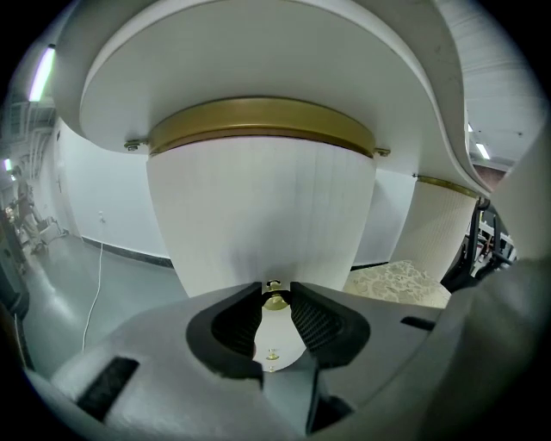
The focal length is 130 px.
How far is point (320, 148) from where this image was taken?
2.89 inches

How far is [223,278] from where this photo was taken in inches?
3.91

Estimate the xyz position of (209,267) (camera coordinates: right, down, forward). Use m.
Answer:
(-0.055, 0.040, 0.096)

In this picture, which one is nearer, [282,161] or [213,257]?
[282,161]

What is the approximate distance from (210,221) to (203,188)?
0.023m

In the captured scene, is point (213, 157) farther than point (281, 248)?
No

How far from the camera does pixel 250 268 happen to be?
9.7cm

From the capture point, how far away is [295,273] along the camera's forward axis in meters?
0.103

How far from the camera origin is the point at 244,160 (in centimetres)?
7.1

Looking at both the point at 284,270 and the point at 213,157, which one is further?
the point at 284,270

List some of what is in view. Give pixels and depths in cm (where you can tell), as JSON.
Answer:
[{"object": "brass band", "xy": [263, 126]}, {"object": "drawer", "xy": [263, 215], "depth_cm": 8.4}]

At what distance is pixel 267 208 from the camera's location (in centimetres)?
8.3

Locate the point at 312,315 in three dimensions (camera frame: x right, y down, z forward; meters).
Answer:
(0.024, 0.064, 0.073)

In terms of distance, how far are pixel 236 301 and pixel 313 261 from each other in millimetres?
66

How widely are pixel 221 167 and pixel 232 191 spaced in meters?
0.016

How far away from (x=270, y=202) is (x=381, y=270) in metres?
0.443

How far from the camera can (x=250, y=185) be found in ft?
0.250

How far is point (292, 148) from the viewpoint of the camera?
2.80 inches
